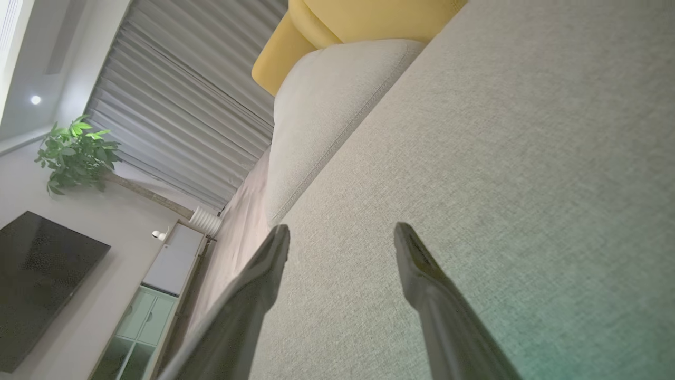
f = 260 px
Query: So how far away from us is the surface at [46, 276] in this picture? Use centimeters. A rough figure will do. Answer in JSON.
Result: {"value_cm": 191}
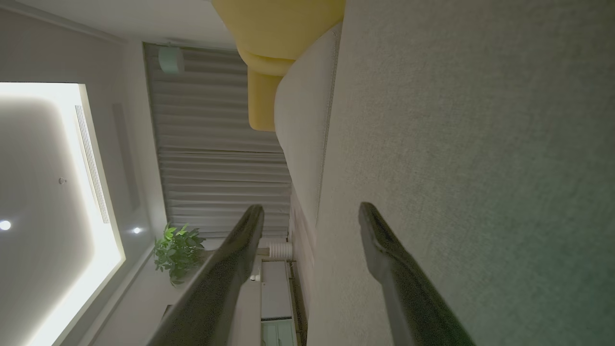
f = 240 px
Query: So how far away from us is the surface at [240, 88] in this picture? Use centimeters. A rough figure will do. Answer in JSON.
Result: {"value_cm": 337}
